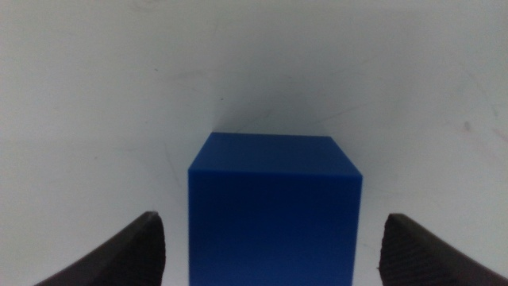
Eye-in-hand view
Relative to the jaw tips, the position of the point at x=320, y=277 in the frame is lower.
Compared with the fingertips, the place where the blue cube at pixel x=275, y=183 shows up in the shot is higher.
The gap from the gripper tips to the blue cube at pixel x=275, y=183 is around 2.6 centimetres.
